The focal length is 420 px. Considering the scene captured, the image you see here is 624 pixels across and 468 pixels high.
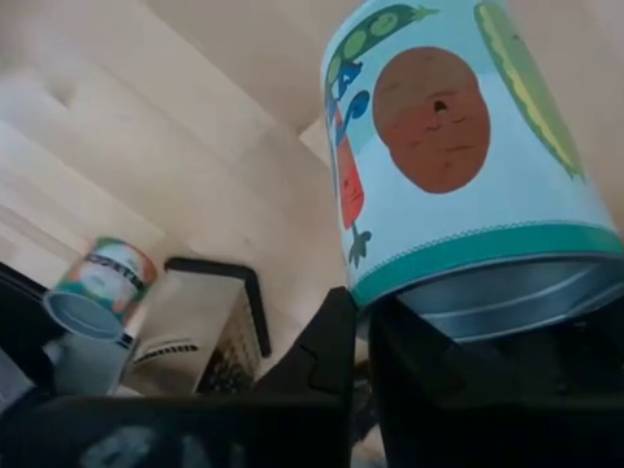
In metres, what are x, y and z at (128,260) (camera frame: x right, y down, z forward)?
(-0.144, 0.021, 0.333)

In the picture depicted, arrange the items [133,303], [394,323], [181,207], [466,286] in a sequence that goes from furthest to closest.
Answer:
[133,303], [181,207], [466,286], [394,323]

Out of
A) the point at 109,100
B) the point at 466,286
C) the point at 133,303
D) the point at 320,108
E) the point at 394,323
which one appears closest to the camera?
the point at 394,323

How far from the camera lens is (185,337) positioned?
0.29 m

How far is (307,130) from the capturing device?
0.24m

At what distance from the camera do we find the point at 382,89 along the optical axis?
102mm

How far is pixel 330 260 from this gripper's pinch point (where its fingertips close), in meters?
0.19

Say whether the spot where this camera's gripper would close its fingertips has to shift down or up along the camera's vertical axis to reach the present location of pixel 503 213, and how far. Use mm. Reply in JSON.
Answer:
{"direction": "up", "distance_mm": 23}

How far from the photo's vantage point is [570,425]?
34 mm

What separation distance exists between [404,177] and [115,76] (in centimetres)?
21.4

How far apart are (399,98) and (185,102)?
176 millimetres

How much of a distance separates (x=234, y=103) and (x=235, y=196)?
67 millimetres

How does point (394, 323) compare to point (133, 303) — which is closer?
point (394, 323)

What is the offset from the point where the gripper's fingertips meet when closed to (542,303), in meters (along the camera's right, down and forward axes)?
(0.050, 0.000, 0.004)

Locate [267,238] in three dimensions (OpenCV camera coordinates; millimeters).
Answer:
(-32, 3, 301)

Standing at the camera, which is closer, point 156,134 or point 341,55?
point 341,55

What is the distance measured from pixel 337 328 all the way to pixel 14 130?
0.31 m

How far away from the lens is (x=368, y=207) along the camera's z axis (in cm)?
9.6

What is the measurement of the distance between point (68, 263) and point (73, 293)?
91 millimetres

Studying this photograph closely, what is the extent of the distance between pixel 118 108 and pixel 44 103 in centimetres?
5.2

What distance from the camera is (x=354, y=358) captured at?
6.7 centimetres

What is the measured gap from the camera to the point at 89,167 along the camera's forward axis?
293 mm

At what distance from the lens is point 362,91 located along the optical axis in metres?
0.11

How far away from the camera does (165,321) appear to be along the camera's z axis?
0.30m

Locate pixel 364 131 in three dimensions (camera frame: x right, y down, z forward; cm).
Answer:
(1.3, -2.5, 10.3)

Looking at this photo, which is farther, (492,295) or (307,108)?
(307,108)

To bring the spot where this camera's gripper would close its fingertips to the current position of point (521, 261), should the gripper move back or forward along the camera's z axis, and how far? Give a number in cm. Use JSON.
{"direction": "back", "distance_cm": 3.1}
